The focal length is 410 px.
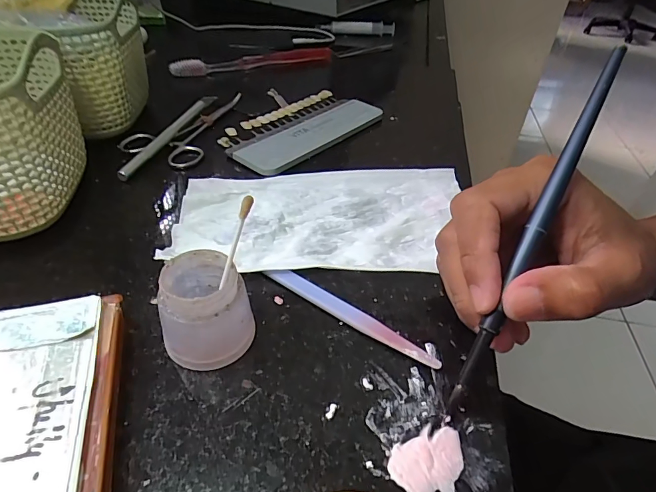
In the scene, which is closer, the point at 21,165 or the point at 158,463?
the point at 158,463

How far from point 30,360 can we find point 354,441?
126mm

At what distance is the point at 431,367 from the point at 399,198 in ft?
0.423

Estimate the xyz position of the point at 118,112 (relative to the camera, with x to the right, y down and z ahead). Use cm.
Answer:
(-16.1, -10.2, 31.7)

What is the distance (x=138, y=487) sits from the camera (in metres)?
0.143

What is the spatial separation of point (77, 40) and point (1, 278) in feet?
0.531

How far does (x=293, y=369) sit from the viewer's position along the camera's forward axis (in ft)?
0.595

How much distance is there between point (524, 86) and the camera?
1232 mm

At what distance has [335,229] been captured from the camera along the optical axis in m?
0.254

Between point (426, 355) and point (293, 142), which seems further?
point (293, 142)

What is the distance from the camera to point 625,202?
1333mm

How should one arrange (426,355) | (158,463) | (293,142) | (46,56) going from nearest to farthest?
(158,463) → (426,355) → (46,56) → (293,142)

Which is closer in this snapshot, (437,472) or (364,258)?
(437,472)

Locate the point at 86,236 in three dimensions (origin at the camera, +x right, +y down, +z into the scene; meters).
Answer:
(-0.140, -0.006, 0.239)

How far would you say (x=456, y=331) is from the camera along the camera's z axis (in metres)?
0.201

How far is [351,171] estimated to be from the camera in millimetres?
295

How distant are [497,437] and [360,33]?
2.203 ft

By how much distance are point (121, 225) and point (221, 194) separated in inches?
2.47

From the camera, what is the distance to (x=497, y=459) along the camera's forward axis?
0.156 meters

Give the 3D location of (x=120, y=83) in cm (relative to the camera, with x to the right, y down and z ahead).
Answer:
(-15.5, -12.1, 30.7)

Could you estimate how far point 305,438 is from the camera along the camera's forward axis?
0.522 ft

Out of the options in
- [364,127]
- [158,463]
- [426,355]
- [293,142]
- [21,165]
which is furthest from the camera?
[364,127]

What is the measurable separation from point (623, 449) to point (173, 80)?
546mm
